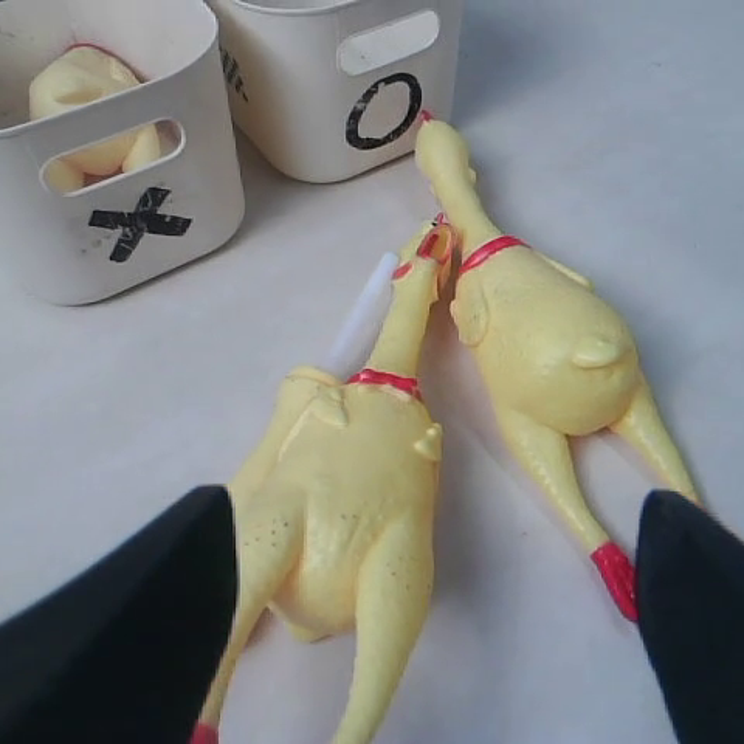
Q: right of the claw: the whole rubber chicken at (555, 352)?
A: Yes
